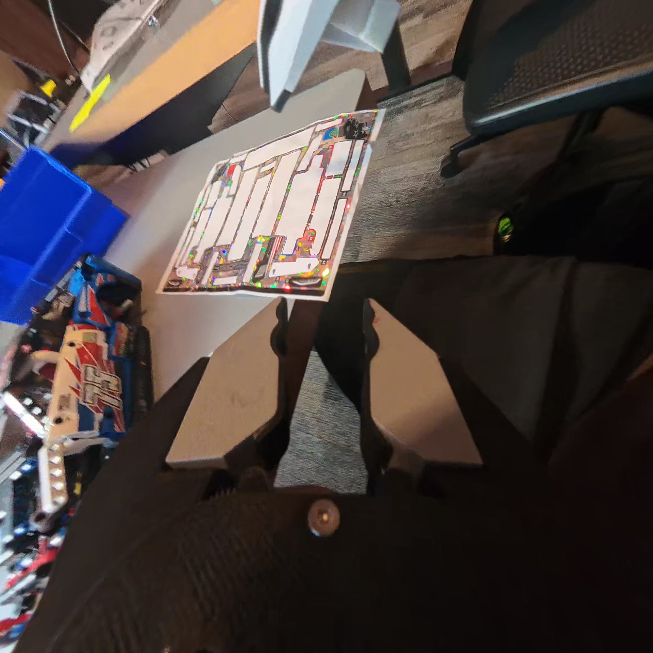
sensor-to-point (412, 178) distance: 104 cm.
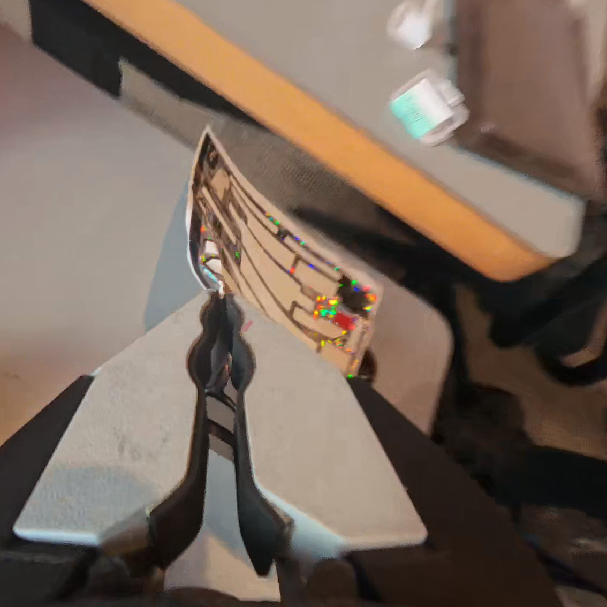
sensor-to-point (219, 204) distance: 19 cm.
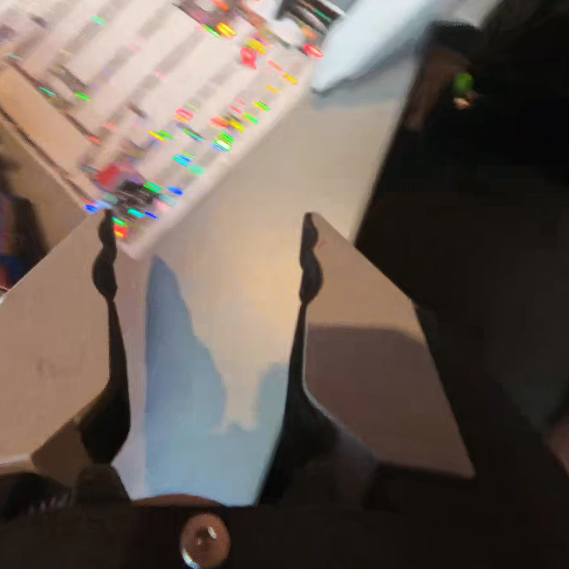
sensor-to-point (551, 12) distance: 79 cm.
